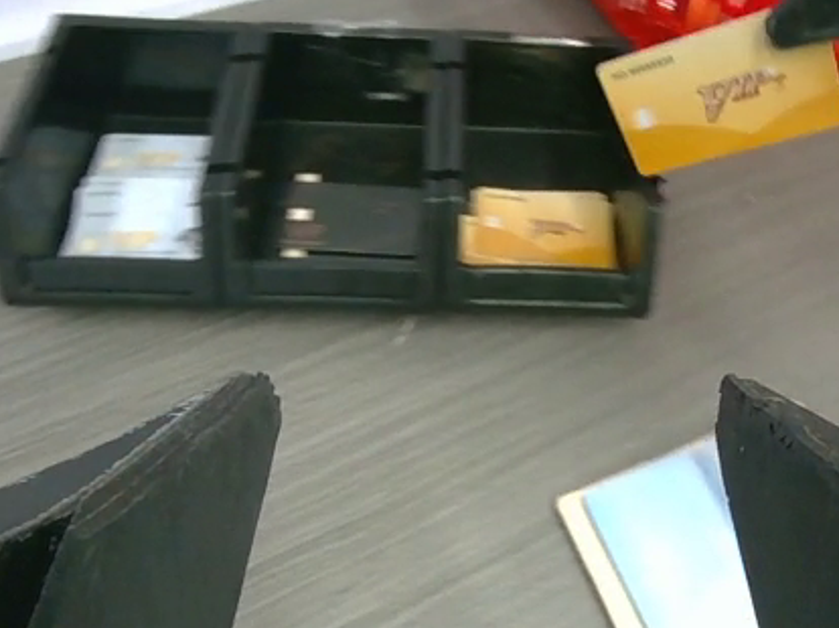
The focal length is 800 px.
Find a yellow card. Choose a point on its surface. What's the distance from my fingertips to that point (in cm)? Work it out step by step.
Where the fingertips would meet: at (494, 397), depth ~ 14.9 cm
Yellow card: at (710, 94), depth ~ 30.3 cm
Forward = object depth - fingertip depth = 30.3 - 14.9 = 15.4 cm
Right of the fingertips ~ 7.9 cm
Down from the fingertips ~ -9.7 cm
Straight-line distance = sqrt(forward**2 + right**2 + down**2) = sqrt(15.4**2 + 7.9**2 + (-9.7)**2) = 19.8 cm
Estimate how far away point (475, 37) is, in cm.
50.0
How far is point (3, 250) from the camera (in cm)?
42.3
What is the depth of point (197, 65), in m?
0.510
